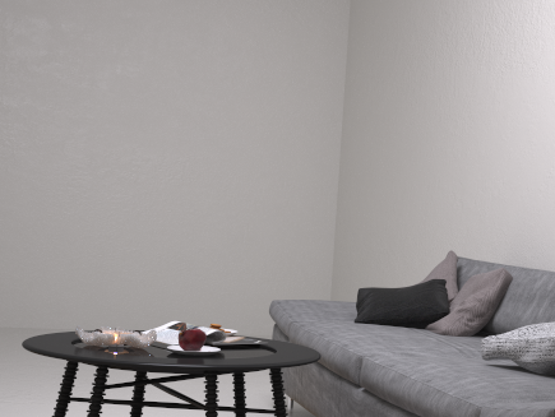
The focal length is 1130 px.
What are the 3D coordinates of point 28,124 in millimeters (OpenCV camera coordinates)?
(-1726, -586, 8334)

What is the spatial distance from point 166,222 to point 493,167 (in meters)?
3.36

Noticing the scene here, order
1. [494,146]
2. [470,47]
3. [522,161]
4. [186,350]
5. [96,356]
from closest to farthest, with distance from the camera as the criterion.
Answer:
[96,356]
[186,350]
[522,161]
[494,146]
[470,47]

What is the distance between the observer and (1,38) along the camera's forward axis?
8.30 meters

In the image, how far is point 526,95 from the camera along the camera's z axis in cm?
546

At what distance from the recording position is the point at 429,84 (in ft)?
22.6

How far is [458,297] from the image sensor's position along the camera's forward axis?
4.89 m

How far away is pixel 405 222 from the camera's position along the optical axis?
23.5ft

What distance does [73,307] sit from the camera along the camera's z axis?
840 centimetres

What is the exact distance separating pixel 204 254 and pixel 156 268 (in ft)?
1.20

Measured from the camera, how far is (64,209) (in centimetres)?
839

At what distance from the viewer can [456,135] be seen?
6.36 m

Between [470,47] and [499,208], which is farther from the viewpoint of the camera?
[470,47]

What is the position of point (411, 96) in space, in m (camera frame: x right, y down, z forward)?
(0.85, -0.72, 7.20)

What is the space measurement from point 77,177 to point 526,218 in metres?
4.02

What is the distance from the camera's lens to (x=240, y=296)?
865 cm

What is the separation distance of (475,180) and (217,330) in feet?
8.47

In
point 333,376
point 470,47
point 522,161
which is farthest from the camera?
point 470,47

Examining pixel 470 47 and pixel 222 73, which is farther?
pixel 222 73

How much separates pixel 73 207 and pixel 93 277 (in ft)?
1.72

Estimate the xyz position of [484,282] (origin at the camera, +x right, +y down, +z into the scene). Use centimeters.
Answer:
(86, 31, 468)

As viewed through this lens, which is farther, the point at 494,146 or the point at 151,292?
the point at 151,292

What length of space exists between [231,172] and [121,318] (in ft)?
4.39
